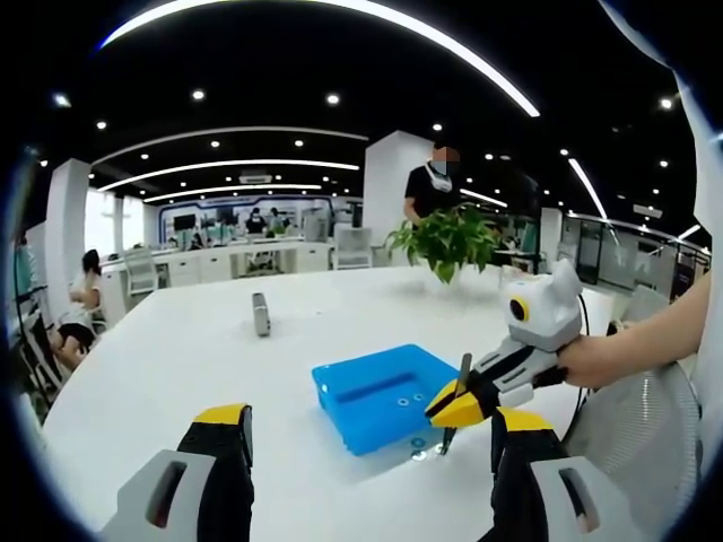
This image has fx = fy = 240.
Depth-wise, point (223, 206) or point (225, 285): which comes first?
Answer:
point (225, 285)
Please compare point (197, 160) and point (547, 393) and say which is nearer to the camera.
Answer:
point (547, 393)
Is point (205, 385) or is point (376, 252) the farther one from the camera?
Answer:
point (376, 252)
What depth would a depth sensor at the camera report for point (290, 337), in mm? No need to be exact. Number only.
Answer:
483
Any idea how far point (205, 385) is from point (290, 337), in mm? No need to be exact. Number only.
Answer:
223
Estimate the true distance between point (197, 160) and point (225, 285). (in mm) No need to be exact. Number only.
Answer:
4586
